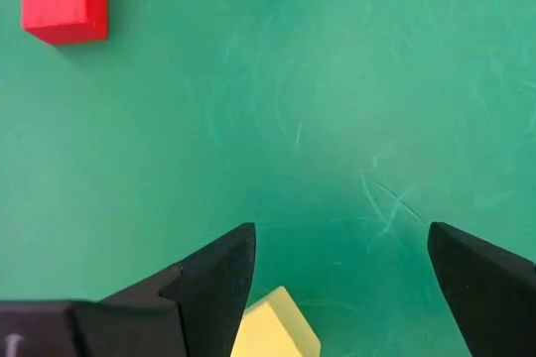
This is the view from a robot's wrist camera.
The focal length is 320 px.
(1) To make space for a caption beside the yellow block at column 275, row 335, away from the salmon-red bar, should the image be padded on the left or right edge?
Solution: right
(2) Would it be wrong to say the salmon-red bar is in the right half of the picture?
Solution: yes
